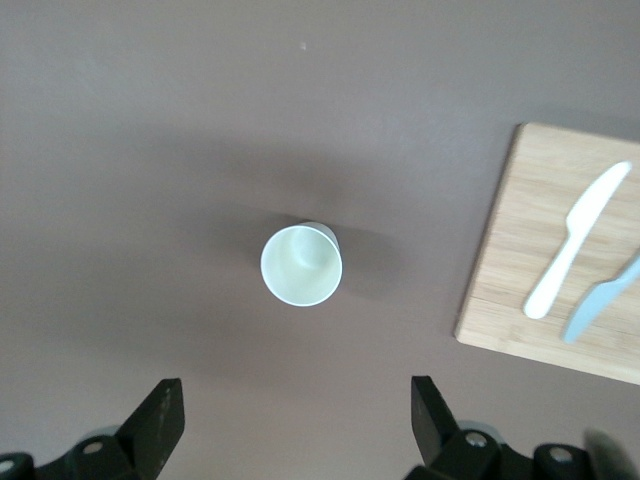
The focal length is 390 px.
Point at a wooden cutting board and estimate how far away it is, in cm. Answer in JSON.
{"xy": [554, 162], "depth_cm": 36.9}
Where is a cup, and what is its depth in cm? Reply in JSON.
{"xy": [301, 262], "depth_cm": 42.7}
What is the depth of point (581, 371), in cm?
42.5
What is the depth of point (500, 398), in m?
0.444
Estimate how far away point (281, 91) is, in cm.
39.7
